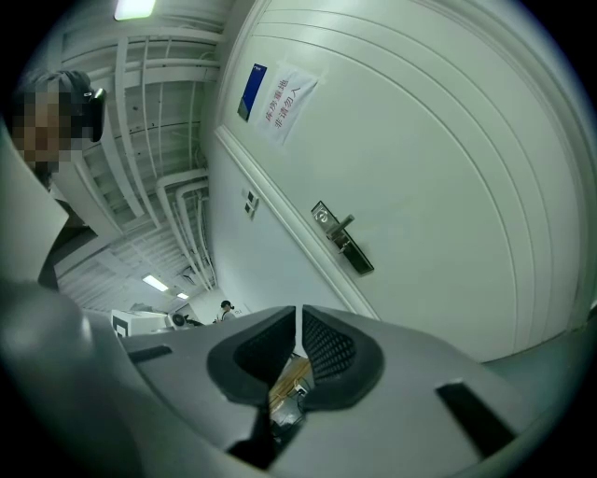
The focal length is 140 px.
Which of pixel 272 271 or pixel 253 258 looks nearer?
pixel 272 271

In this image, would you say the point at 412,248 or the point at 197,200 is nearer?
the point at 412,248

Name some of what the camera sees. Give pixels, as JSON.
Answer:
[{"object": "brassy key", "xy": [291, 377]}]

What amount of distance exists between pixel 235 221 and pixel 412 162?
46.79 inches

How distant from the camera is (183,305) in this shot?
3.79m

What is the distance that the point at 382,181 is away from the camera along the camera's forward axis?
0.35m

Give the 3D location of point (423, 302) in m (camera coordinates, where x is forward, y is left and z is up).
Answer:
(0.396, -0.450, -0.238)

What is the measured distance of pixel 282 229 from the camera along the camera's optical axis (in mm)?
739

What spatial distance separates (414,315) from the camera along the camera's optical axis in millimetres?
435

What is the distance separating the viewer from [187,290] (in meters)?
3.46

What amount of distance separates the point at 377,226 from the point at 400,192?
0.13 meters

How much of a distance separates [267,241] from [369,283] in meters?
0.64

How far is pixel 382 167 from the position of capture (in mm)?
334

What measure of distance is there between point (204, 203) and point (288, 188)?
1571 mm

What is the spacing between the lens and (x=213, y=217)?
153.3 cm

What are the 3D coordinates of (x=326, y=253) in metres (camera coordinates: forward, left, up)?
(0.609, -0.109, -0.065)

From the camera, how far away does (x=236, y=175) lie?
821 mm

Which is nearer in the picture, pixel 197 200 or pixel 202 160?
pixel 202 160
